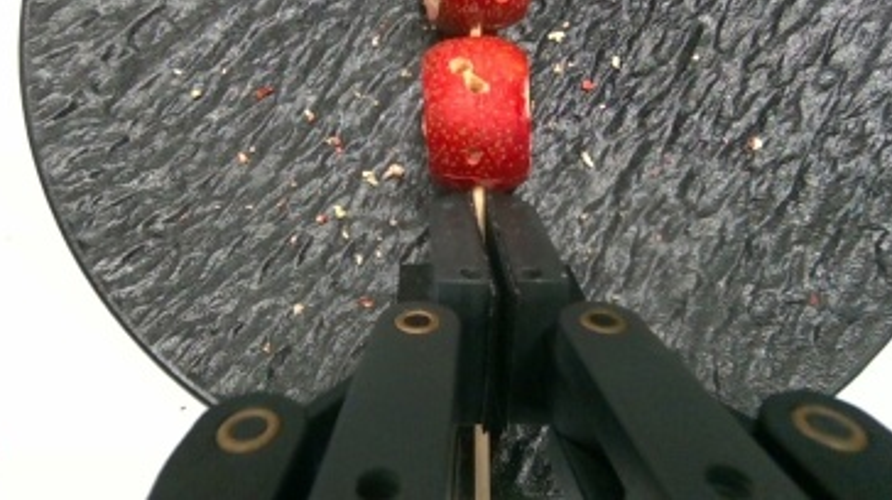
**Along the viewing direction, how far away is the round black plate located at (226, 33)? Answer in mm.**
124 mm

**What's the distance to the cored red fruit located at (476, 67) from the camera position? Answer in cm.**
8.8 cm

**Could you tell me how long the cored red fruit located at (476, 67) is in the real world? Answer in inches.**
1.0 in

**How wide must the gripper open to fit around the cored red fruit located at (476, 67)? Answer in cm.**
1.7 cm

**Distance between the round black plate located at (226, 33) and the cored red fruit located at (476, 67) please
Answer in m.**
0.068 m

